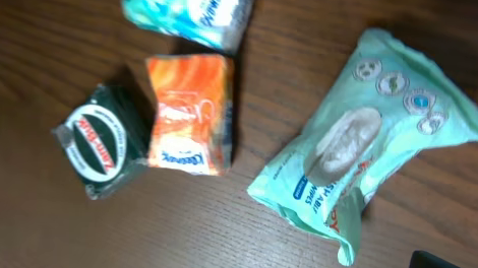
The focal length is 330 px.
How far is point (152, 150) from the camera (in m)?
0.21
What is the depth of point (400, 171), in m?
0.19
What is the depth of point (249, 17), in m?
0.20
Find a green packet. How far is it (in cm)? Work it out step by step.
Position in the image: (102, 135)
Endpoints: (83, 105), (128, 179)
Apparent size = sqrt((128 - 83)^2 + (179 - 105)^2) = 87 px
Physical size ≈ 6.0 cm
Distance = focal length * physical size / apparent size = 330 * 6.0 / 87 = 22.8 cm
